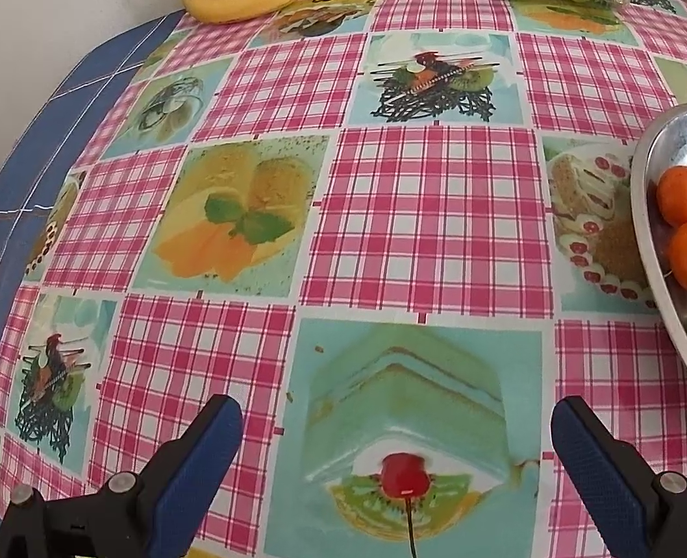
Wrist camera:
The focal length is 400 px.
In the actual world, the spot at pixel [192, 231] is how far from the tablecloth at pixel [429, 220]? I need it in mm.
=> 146 mm
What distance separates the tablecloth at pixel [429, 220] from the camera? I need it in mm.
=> 202 mm
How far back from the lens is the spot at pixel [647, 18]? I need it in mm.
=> 255 mm
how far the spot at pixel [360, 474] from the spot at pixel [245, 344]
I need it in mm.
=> 85 mm
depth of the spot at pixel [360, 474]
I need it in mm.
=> 153 mm
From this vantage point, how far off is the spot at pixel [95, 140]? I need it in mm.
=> 342 mm
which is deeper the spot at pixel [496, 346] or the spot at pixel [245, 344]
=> the spot at pixel [245, 344]
